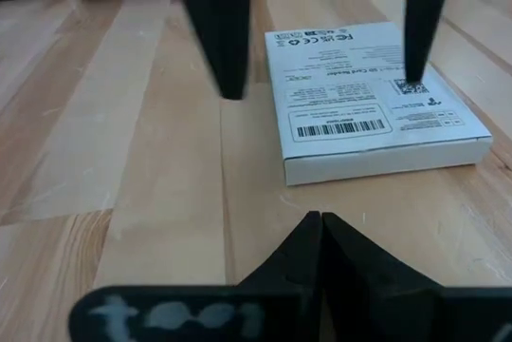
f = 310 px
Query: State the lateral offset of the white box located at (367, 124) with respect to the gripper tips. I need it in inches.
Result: I'd say 0.9 inches right.
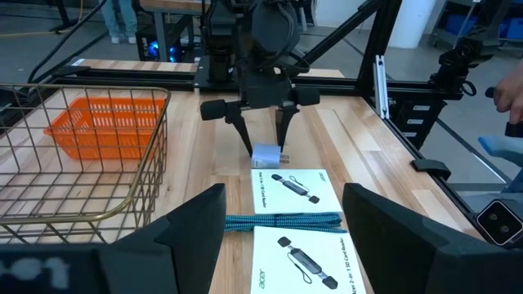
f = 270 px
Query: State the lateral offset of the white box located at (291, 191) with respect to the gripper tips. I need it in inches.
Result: I'd say 1.1 inches right.
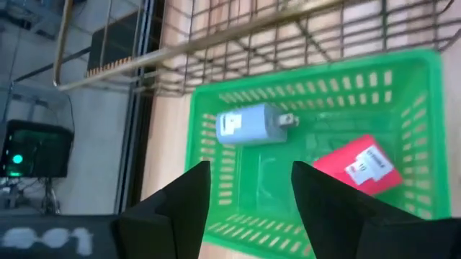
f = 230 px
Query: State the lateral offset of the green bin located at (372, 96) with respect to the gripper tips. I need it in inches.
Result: I'd say 3.1 inches right.
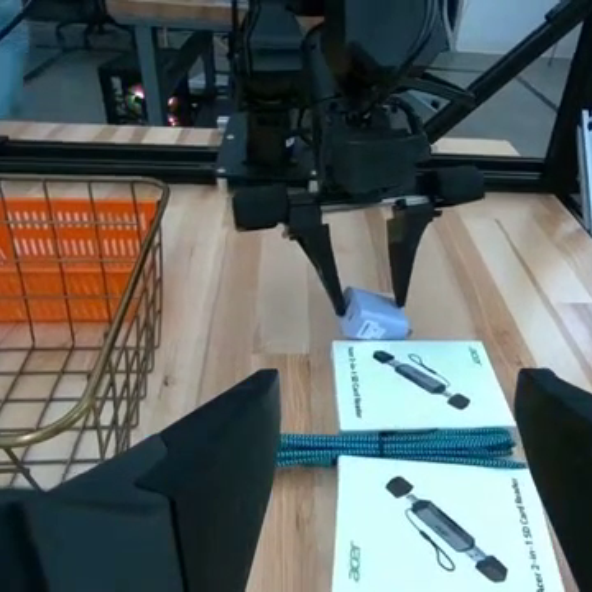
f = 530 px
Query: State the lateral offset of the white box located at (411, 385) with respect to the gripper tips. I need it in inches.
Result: I'd say 1.1 inches right.
